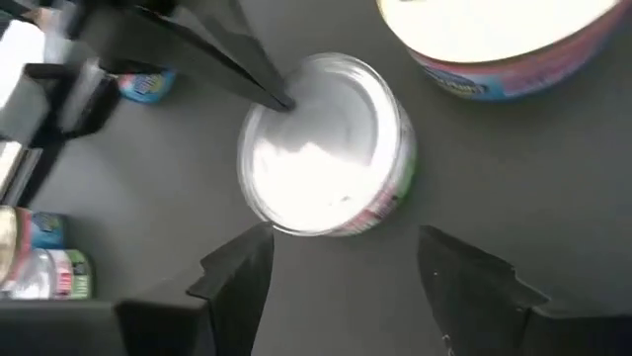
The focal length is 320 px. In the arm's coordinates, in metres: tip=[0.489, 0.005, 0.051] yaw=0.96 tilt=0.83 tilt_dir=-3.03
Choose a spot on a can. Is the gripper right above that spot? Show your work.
Can: pixel (326, 148)
Going straight down, the gripper lands at: (403, 239)
Offset right in the image ≈ -0.022 m
Offset up in the image ≈ 0.040 m
Image right, in the arm's axes = (cos(yaw), sin(yaw)) = (cos(0.96), sin(0.96)) = (0.574, 0.819)
Image up, in the arm's axes = (-sin(yaw), cos(yaw)) = (-0.819, 0.574)
Move = offset right × image right + offset up × image up = -0.022 × (0.574, 0.819) + 0.040 × (-0.819, 0.574) = (-0.045, 0.005) m
Target = tip + move = (0.489, 0.005) + (-0.045, 0.005) = (0.444, 0.010) m
Distance to move = √((-0.045)² + 0.005²) = 0.045 m
Lined up (within 0.02 m)? 0.045 ≥ 0.02, so no
